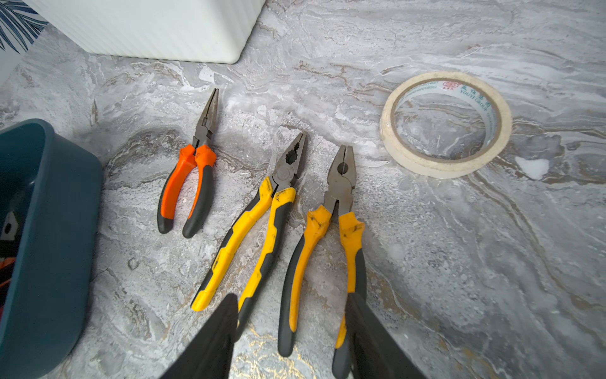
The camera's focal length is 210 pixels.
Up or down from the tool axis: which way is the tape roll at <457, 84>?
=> Shift up.
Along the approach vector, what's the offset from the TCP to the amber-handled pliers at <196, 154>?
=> About 15 cm.
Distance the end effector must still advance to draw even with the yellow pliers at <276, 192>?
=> 11 cm along the approach axis.
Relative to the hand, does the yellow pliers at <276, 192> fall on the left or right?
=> Looks like left.
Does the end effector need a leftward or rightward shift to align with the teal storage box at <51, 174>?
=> From what I can see, left.
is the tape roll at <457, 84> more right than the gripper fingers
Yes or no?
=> Yes.
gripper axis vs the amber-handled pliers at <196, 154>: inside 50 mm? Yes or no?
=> No.
